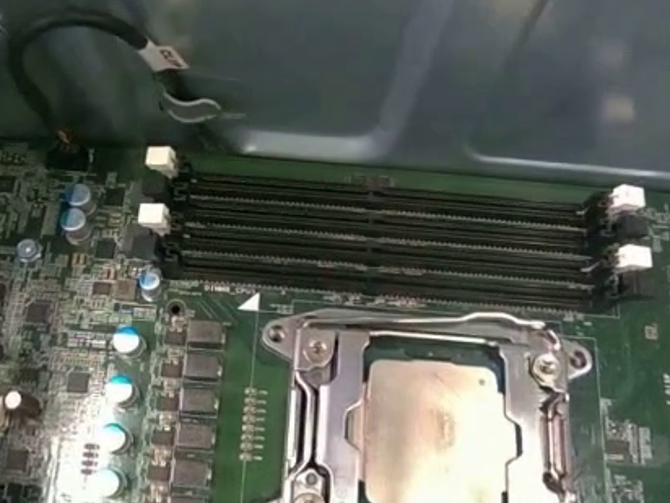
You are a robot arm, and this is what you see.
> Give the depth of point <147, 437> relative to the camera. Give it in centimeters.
Approximately 18.0 cm.
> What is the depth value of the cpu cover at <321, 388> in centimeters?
Approximately 18.9 cm.
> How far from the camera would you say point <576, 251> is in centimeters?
Approximately 21.9 cm.
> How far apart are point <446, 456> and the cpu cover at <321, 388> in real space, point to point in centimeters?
Approximately 4.0 cm.
